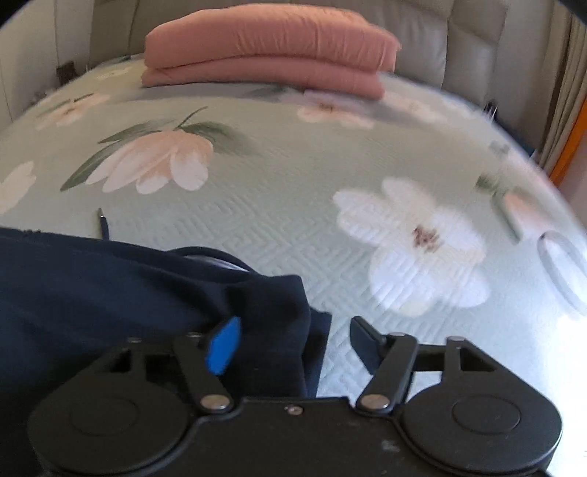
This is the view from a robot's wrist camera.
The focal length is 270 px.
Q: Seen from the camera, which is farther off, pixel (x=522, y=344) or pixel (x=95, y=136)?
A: pixel (x=95, y=136)
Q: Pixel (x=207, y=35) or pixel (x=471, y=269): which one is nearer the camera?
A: pixel (x=471, y=269)
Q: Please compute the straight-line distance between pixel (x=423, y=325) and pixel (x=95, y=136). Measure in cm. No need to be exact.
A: 55cm
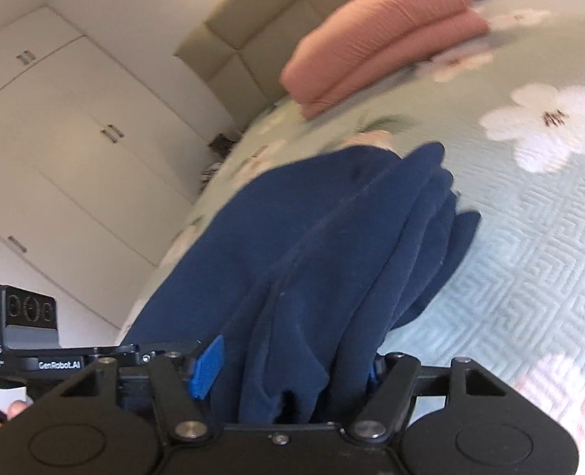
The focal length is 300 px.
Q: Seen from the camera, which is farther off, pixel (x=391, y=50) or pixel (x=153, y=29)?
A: pixel (x=153, y=29)
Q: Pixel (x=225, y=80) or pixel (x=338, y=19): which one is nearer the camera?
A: pixel (x=338, y=19)
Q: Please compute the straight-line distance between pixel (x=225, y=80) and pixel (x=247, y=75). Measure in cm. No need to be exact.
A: 14cm
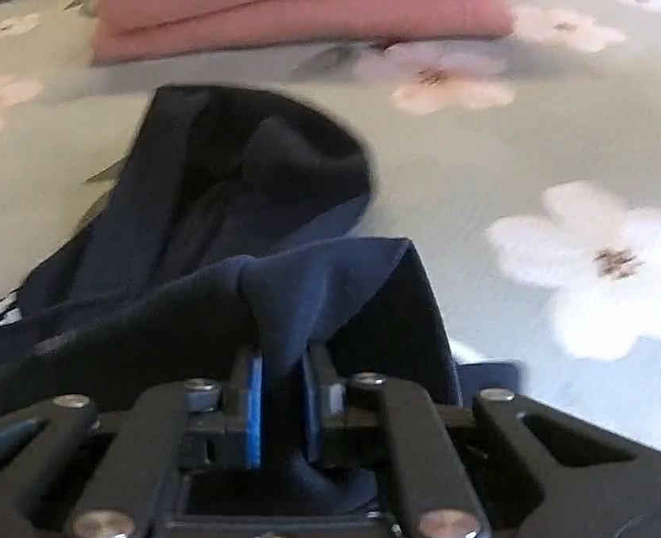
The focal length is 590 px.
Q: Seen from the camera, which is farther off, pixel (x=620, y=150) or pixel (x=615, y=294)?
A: pixel (x=620, y=150)
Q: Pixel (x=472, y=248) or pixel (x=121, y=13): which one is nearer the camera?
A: pixel (x=472, y=248)
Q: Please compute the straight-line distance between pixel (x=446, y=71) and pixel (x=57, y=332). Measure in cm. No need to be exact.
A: 56cm
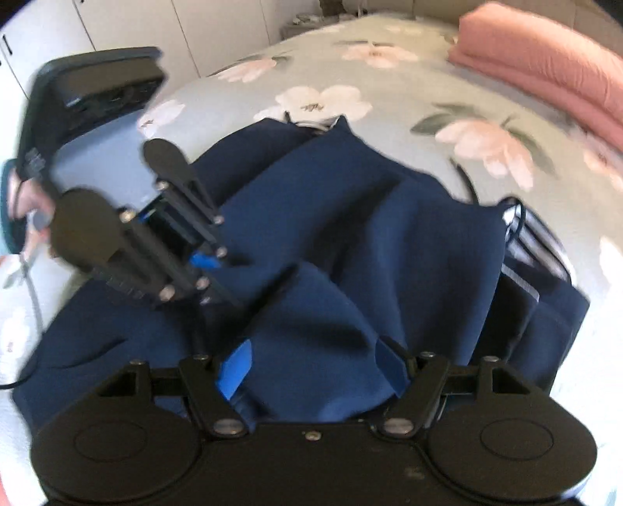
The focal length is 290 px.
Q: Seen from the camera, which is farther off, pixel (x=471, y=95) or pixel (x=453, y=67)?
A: pixel (x=453, y=67)
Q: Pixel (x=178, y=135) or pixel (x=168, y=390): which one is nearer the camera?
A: pixel (x=168, y=390)
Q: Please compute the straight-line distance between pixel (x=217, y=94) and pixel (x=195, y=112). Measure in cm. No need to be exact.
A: 8cm
